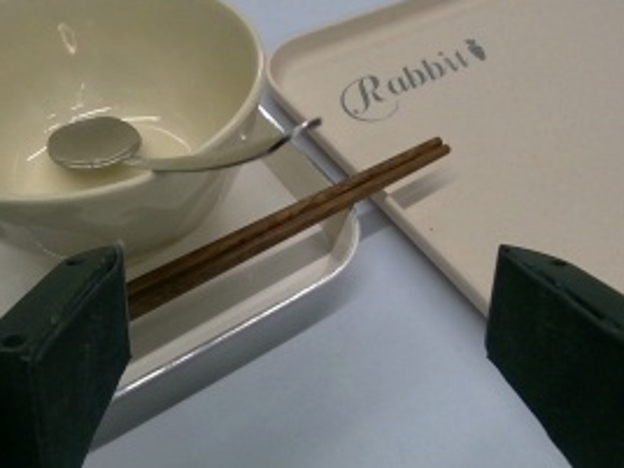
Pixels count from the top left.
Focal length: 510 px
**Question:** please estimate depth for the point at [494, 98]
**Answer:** about 0.271 m

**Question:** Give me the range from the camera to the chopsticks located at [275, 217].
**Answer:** about 0.179 m

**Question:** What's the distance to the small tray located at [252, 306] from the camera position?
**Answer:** about 0.182 m

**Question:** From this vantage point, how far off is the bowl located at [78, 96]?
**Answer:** about 0.208 m

